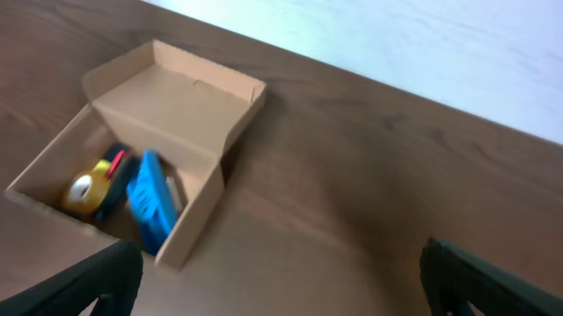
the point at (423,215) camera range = 17.6 inches
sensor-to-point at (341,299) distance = 15.0 inches
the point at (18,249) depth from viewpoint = 14.6 inches
